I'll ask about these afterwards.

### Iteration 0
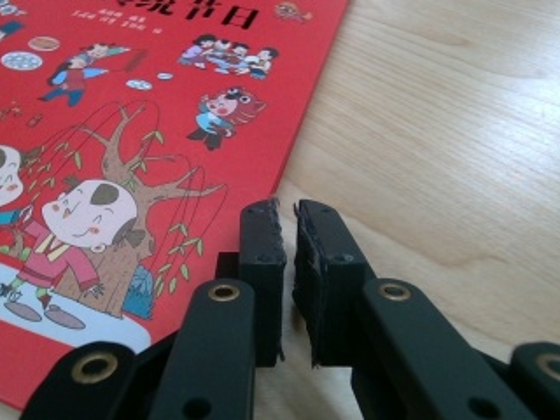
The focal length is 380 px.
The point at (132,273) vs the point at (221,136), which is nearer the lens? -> The point at (132,273)

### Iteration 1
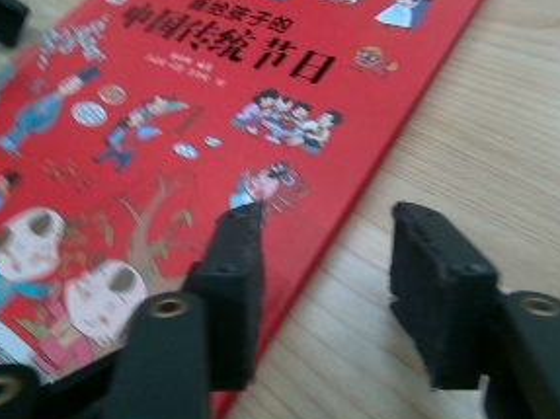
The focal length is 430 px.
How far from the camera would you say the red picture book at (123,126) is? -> About 16.4 cm
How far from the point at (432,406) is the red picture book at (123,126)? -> About 14.0 cm
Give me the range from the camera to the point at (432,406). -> About 10.2 cm
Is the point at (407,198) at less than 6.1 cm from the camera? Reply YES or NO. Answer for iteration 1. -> NO
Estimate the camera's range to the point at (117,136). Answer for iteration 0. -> About 10.7 cm
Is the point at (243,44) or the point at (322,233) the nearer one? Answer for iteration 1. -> The point at (322,233)
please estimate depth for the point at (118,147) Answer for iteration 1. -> About 15.9 cm
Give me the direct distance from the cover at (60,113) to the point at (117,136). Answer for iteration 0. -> About 2.3 cm
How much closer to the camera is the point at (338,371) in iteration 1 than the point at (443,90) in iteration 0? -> 4.6 cm
